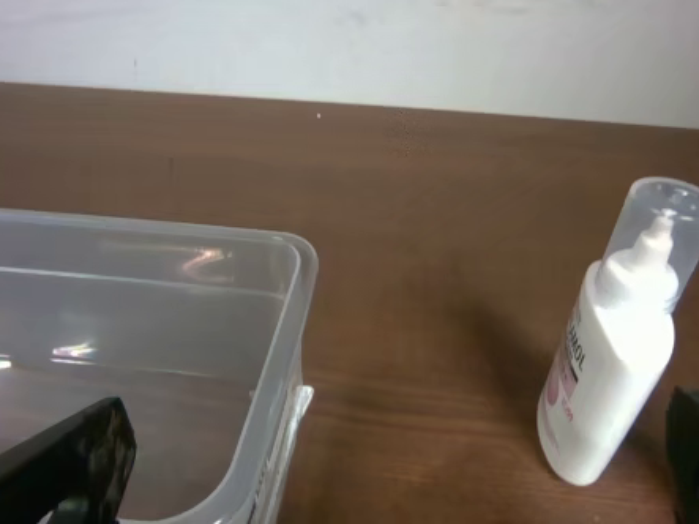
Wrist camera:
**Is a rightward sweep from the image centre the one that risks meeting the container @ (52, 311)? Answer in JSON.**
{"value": "no"}

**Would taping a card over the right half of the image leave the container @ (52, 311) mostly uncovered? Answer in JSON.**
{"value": "yes"}

